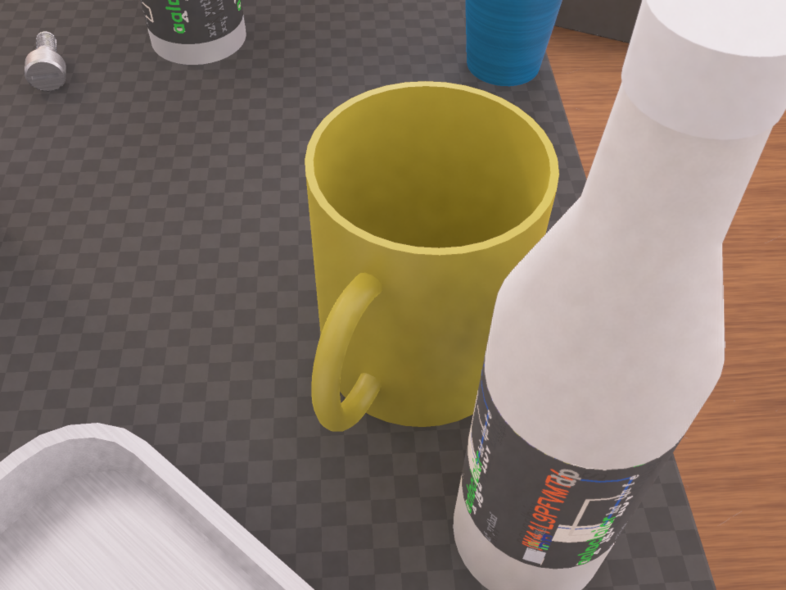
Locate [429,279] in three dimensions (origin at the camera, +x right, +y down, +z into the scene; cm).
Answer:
(1.2, -0.5, 26.4)

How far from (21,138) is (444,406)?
299 mm

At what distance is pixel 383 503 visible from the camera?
1.054 ft

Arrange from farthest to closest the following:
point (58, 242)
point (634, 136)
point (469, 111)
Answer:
point (58, 242)
point (469, 111)
point (634, 136)

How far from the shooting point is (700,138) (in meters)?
0.140

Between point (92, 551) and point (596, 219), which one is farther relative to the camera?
point (92, 551)

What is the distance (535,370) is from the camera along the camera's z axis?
192mm

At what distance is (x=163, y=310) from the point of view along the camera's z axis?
380mm

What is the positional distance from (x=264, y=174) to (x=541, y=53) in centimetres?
18.7

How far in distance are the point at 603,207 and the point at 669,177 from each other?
0.72 inches

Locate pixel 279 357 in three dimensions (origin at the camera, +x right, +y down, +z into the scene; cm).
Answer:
(-5.2, 2.9, 36.4)

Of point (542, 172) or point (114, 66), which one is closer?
point (542, 172)

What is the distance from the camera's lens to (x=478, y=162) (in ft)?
1.085

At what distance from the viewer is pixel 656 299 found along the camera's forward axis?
170mm

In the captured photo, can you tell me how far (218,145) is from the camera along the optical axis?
45.4 centimetres

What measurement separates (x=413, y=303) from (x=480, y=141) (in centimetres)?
8.6

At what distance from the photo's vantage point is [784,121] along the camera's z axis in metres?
1.743
